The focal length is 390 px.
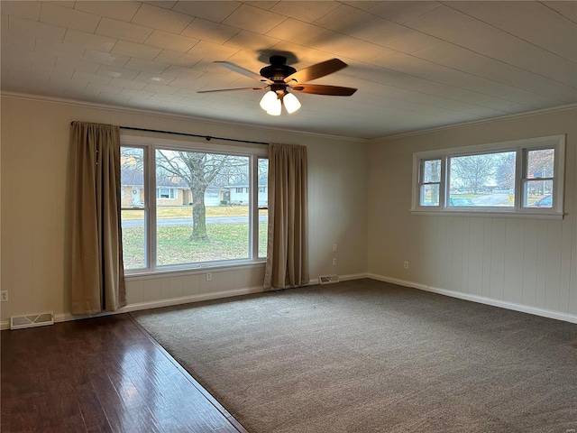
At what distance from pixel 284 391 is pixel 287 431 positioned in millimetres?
468

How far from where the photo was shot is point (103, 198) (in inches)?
173

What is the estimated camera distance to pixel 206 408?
252 cm

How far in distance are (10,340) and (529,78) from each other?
17.4 ft

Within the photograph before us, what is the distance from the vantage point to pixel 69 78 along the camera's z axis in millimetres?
3447

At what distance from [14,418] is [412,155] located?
563cm

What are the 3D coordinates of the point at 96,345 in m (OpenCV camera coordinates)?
(-1.77, 1.19, 3.59)

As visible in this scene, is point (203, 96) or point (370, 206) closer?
point (203, 96)

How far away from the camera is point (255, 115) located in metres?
4.89

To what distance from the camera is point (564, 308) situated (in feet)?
14.6

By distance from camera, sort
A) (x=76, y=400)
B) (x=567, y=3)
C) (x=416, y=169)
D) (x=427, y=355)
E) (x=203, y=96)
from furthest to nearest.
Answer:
(x=416, y=169)
(x=203, y=96)
(x=427, y=355)
(x=76, y=400)
(x=567, y=3)

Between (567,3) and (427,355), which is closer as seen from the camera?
(567,3)

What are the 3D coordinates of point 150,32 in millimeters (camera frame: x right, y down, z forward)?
(-885, -1179, 2480)

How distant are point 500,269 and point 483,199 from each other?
0.94m

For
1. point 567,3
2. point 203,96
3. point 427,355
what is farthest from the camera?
point 203,96

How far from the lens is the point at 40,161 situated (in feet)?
13.6

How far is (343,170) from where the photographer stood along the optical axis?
659 cm

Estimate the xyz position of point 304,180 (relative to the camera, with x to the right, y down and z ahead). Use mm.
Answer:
(243, -549, 5984)

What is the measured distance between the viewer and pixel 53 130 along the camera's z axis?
4199mm

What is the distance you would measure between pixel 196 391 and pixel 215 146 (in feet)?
11.1

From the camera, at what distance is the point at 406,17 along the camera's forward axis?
7.39 ft

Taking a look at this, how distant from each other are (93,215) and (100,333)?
1280 millimetres

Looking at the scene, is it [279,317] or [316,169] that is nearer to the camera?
[279,317]
